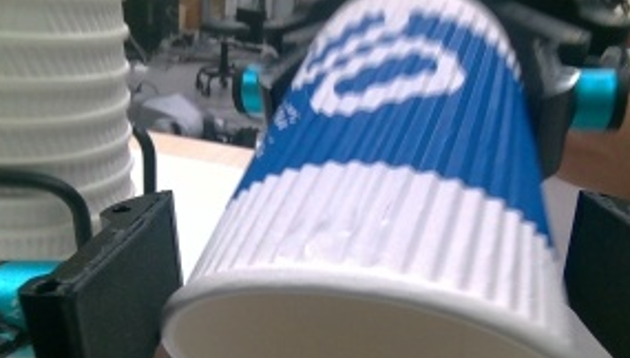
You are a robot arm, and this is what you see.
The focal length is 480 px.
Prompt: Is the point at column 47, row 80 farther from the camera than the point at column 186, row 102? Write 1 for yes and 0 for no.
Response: 0

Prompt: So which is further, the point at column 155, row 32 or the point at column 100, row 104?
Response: The point at column 155, row 32 is more distant.

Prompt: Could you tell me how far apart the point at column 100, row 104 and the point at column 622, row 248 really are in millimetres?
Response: I get 181 mm.

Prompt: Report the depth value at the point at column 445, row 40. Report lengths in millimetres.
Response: Roughly 108 mm.

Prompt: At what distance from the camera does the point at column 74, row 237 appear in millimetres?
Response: Its depth is about 196 mm.

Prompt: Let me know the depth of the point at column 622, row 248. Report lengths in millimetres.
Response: Roughly 82 mm.

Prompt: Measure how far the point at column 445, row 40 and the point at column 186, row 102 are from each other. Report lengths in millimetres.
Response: Roughly 2076 mm in a straight line.

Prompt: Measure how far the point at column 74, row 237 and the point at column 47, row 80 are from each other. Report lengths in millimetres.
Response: About 63 mm.

